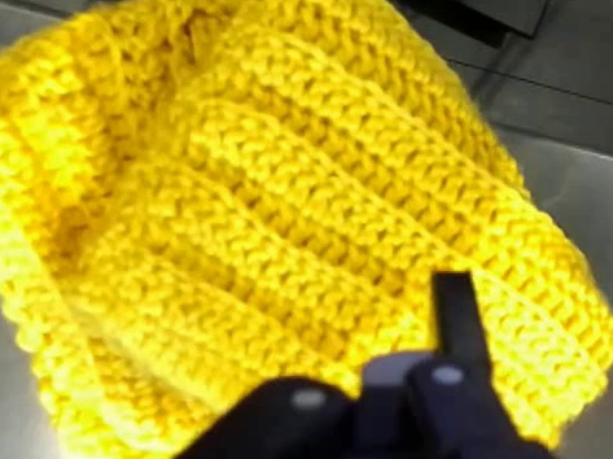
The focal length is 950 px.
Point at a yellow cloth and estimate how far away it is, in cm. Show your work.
Location: (222, 164)
Opposite edges: (33, 363), (495, 140)
Span in the image = sqrt((495 - 33)^2 + (363 - 140)^2) = 513 px
Actual span ≈ 15.5 cm
Distance = focal length * actual span / span in the image = 950 * 15.5 / 513 = 28.7 cm
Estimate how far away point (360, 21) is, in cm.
27.6
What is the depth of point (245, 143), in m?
0.262
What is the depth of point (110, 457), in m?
0.282
